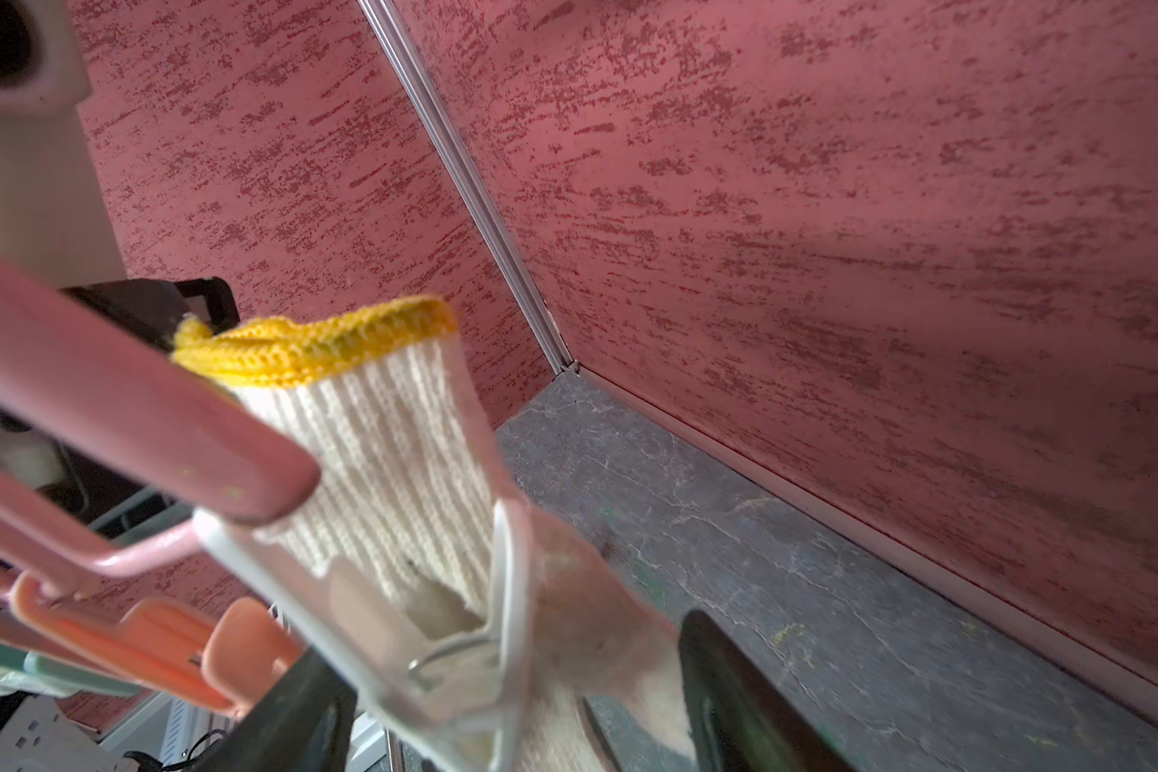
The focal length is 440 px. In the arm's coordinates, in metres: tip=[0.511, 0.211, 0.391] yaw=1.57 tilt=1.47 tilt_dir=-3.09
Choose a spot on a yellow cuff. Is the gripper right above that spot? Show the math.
Yellow cuff: at (315, 344)
Spot straight below the gripper: (520, 639)
Gap right in the picture ≈ -0.002 m
Gap up in the picture ≈ 0.009 m
Picture right, in the arm's axes = (cos(yaw), sin(yaw)) = (cos(1.57), sin(1.57)) = (0.001, 1.000)
Picture up, in the arm's axes = (-sin(yaw), cos(yaw)) = (-1.000, 0.001)
Move = gap right × picture right + gap up × picture up = -0.002 × (0.001, 1.000) + 0.009 × (-1.000, 0.001) = (-0.009, -0.002) m
Goal = tip + move = (0.511, 0.211) + (-0.009, -0.002) = (0.502, 0.209) m
Length of the move = √((-0.009)² + (-0.002)²) = 0.009 m
Lined up (within 0.02 m)? 0.009 < 0.02, so yes
